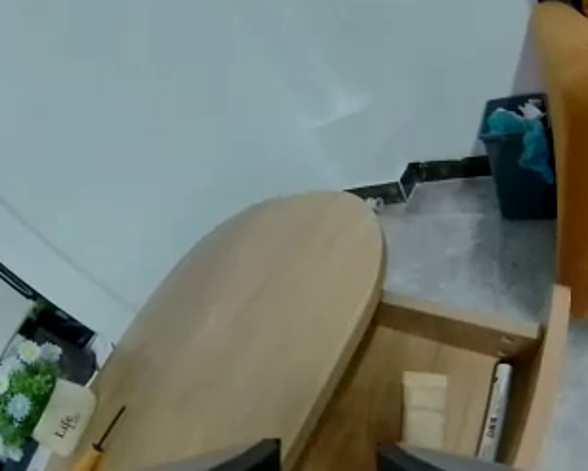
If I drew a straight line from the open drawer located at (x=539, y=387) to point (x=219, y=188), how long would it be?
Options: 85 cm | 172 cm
85 cm
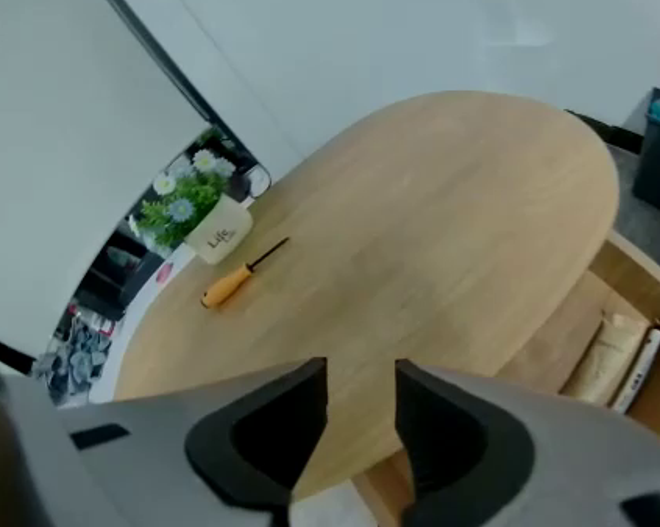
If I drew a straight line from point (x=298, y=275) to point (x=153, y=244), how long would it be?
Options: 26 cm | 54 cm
26 cm
